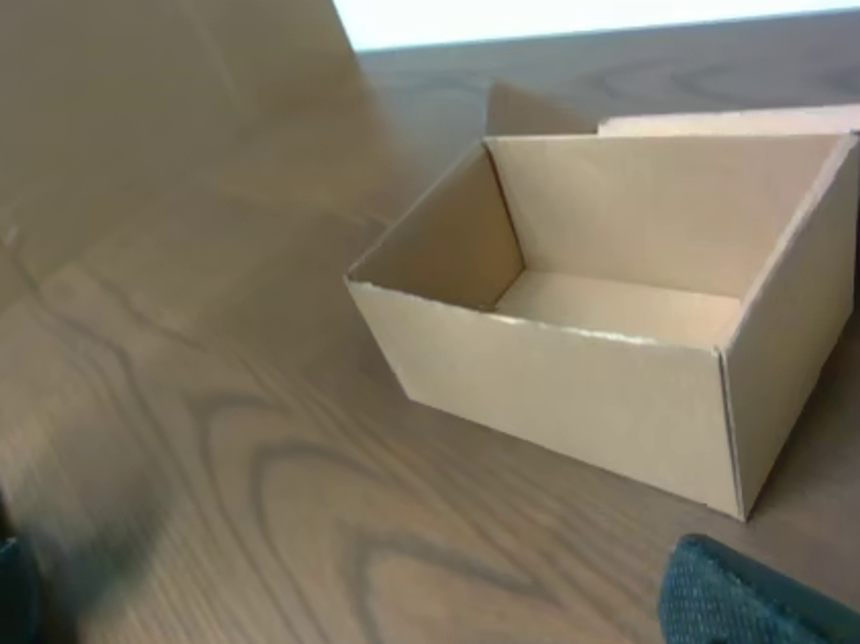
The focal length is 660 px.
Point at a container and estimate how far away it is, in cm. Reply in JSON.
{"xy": [592, 398], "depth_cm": 27.7}
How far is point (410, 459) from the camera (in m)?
0.375
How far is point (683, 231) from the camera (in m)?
0.352
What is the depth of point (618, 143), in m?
0.341
